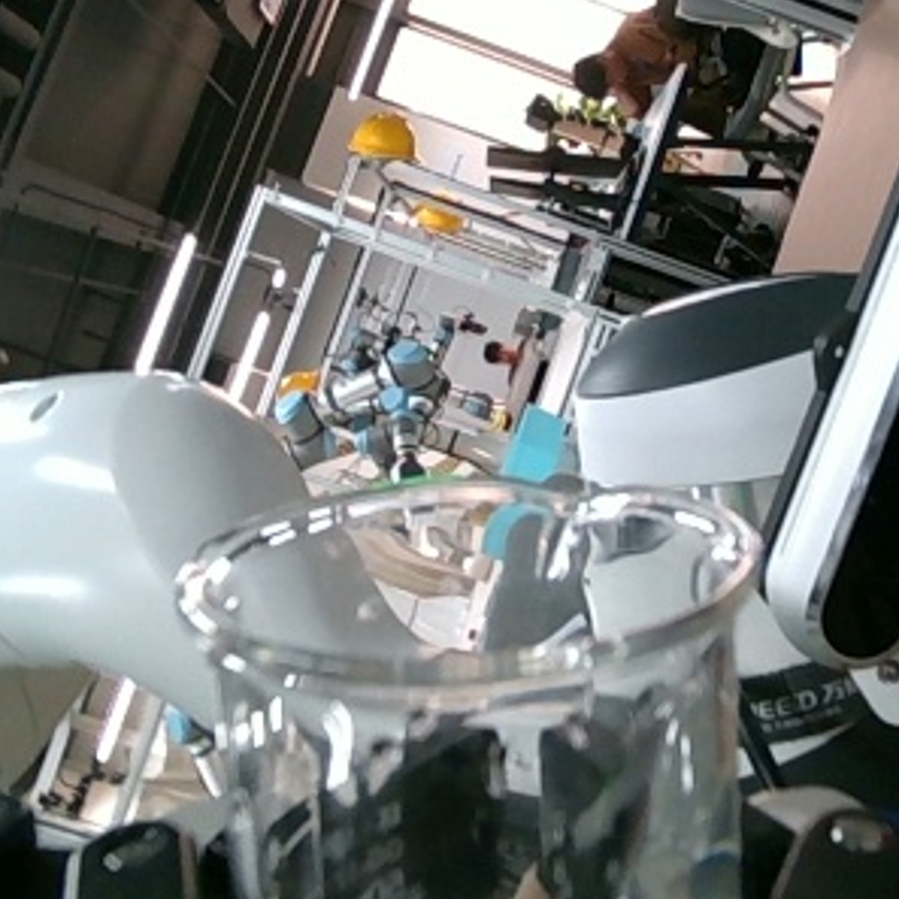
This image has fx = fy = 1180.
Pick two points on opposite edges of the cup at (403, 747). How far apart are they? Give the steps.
Real span ≈ 4.5 cm
Edge pixels: (225, 747), (734, 747)
Span in the image = 734 - 225 = 509 px
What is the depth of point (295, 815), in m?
0.094
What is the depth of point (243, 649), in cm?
9.6
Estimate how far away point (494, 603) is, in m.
0.122
